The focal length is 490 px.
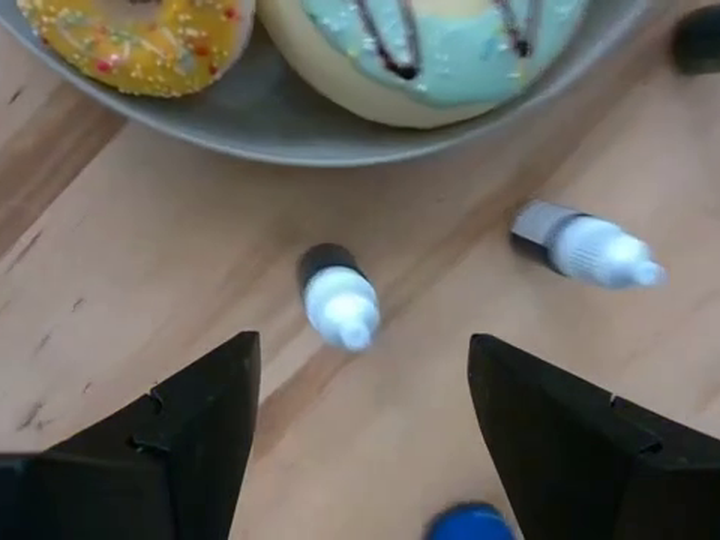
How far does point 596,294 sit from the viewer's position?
173mm

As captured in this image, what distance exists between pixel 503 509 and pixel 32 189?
19.7 centimetres

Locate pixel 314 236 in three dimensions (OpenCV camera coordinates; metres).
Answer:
(-0.014, -0.010, 0.147)

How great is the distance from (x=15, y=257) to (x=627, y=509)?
0.151m

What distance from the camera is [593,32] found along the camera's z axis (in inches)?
4.83

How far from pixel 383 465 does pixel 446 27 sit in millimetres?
142

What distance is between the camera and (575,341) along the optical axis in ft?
0.579

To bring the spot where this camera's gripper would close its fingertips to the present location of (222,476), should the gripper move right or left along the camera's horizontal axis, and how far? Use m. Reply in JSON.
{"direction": "left", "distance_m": 0.026}

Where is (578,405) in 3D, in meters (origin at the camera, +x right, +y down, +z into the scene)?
(0.033, 0.021, 0.075)

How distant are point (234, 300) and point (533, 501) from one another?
0.097m

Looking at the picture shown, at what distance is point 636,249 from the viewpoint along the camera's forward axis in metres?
0.119

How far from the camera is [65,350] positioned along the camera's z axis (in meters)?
0.140

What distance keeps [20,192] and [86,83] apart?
0.149ft

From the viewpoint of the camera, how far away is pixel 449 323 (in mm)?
164

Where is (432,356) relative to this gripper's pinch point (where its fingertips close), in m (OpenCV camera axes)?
(0.021, 0.009, 0.057)

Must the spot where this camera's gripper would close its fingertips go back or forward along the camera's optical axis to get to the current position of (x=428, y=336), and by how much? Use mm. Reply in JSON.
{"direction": "forward", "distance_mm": 54}

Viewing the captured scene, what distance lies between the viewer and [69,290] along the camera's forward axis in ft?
0.445

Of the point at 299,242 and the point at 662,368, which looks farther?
the point at 662,368

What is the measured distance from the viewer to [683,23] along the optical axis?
15.0 centimetres

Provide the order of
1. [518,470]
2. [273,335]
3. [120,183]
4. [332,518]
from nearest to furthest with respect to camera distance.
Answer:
[518,470], [120,183], [273,335], [332,518]

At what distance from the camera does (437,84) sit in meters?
0.108

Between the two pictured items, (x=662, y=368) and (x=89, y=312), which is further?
(x=662, y=368)

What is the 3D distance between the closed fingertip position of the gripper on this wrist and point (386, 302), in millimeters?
49

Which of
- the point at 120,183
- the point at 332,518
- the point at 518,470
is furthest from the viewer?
the point at 332,518

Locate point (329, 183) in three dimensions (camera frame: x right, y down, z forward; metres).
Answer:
(-0.009, -0.025, 0.143)

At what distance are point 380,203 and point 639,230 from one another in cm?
9.1
